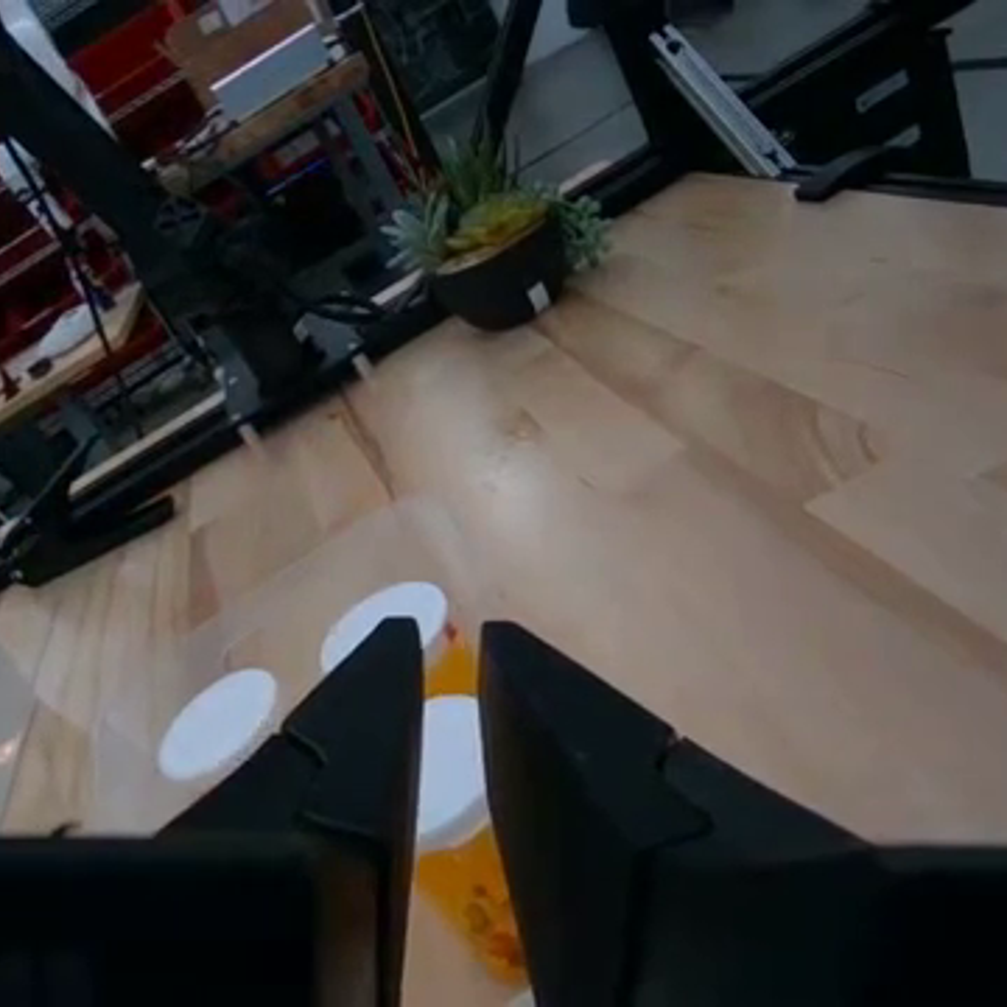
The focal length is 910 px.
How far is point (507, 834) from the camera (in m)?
0.09
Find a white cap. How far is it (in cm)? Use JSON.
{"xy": [222, 725], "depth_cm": 29.0}
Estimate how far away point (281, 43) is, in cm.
229.7
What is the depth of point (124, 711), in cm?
47.7
